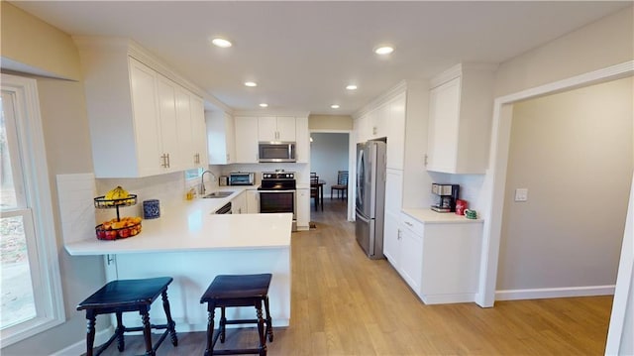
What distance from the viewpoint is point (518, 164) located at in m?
2.37

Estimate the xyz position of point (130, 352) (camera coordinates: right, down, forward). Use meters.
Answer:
(-1.44, 1.35, 1.86)

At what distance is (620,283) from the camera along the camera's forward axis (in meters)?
1.26

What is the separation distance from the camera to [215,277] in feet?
6.43

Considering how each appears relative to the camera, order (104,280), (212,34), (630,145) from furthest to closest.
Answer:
1. (630,145)
2. (104,280)
3. (212,34)

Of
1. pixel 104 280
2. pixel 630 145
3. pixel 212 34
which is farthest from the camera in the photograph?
pixel 630 145

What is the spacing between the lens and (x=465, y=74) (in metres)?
2.22

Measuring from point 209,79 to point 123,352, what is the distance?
257cm

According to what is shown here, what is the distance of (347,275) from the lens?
3.07 metres

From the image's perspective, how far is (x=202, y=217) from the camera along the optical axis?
2.48 meters

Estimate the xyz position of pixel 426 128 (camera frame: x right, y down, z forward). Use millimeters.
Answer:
(1273, -576, 2807)

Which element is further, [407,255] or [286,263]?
[407,255]

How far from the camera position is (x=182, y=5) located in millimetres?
1291

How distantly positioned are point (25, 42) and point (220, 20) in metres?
1.11

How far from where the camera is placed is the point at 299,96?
3.42 metres

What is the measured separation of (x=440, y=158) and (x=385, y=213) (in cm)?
119

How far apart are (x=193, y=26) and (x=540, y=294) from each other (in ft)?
13.0

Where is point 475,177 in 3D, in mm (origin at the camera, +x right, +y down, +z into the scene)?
(1641, -10, 2506)

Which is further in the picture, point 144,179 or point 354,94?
point 354,94

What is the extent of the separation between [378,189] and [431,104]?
51.6 inches

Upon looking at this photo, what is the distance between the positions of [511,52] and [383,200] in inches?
84.1

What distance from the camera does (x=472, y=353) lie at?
185 centimetres

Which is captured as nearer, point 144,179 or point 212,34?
point 212,34
